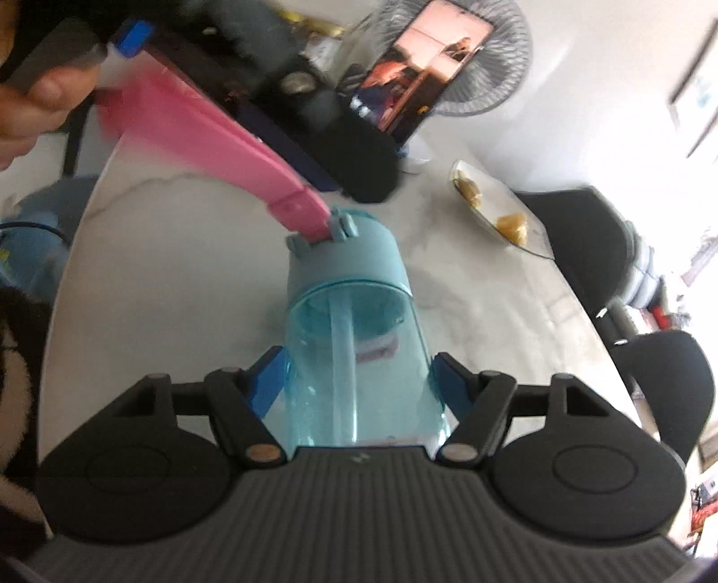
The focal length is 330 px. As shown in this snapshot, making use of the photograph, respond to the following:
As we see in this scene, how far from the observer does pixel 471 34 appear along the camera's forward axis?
22.7 cm

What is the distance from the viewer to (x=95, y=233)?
0.526 ft

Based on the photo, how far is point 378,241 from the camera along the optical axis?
0.140m

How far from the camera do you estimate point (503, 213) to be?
45.0 cm

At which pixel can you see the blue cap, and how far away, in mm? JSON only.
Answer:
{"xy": [350, 260], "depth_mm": 129}

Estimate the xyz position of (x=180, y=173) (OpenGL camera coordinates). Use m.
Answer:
(-0.144, 0.082, -0.230)

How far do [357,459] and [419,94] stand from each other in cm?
28.4

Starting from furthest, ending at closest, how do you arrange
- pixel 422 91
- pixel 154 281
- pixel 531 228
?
1. pixel 531 228
2. pixel 422 91
3. pixel 154 281

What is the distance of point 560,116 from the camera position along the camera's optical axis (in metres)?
0.829

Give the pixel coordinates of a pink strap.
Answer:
(216, 139)

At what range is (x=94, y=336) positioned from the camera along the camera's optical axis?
0.127 meters

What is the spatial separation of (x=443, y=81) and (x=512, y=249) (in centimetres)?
24.3

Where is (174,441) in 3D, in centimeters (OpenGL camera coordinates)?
(-3.8, -3.3, -5.3)

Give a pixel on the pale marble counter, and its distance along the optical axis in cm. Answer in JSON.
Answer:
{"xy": [180, 269], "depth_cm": 17.9}

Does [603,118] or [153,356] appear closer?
[153,356]

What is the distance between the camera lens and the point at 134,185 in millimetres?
199

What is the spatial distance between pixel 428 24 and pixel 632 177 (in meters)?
1.644

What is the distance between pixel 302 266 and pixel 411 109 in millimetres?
206

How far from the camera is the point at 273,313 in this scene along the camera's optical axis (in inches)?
7.58

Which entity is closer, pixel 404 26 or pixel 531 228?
pixel 404 26
